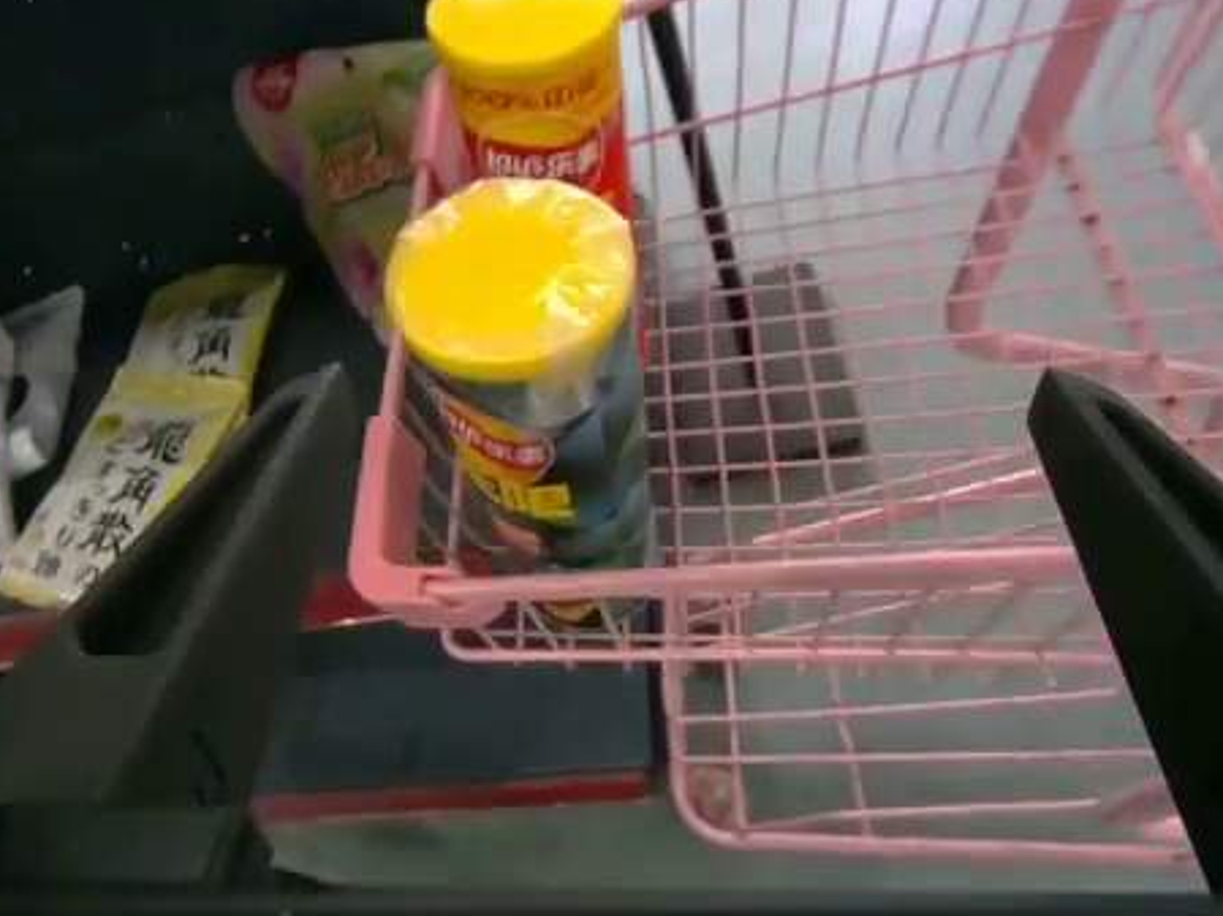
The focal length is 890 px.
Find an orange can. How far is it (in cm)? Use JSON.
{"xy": [528, 6], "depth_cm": 31.1}
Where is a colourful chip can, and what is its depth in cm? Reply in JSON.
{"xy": [509, 267], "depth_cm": 23.7}
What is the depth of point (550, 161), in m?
0.339
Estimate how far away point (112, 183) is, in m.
0.678
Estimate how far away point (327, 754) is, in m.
0.935
